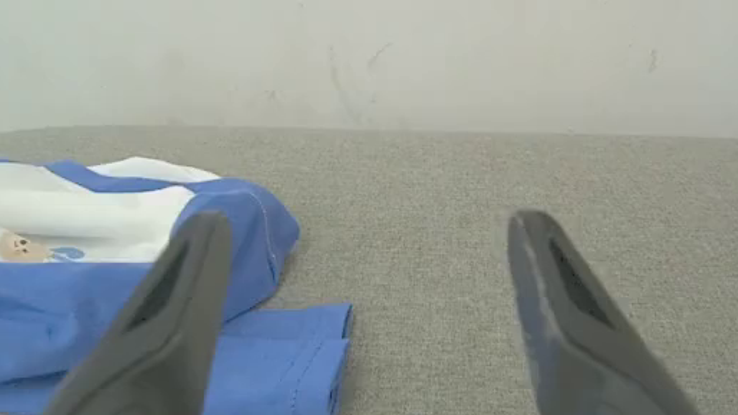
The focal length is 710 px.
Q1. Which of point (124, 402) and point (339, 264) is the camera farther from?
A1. Point (339, 264).

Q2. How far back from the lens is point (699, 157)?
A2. Around 41.8 cm.

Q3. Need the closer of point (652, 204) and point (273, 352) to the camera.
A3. Point (273, 352).

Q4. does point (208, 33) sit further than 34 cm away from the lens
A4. Yes.

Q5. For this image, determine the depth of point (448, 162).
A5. Around 42.2 cm.

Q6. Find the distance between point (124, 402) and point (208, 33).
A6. Around 56.1 cm.

